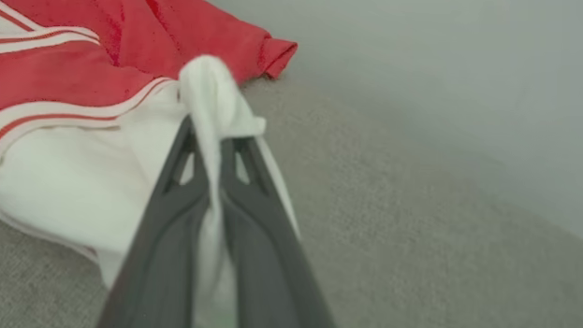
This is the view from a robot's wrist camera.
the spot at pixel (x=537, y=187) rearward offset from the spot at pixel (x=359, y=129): 0.209 m
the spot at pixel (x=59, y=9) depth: 0.242 m
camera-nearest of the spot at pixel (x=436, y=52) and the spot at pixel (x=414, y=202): the spot at pixel (x=414, y=202)
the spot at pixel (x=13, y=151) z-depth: 0.134 m
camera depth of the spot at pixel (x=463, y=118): 0.496 m
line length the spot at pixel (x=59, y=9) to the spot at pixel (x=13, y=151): 0.146 m
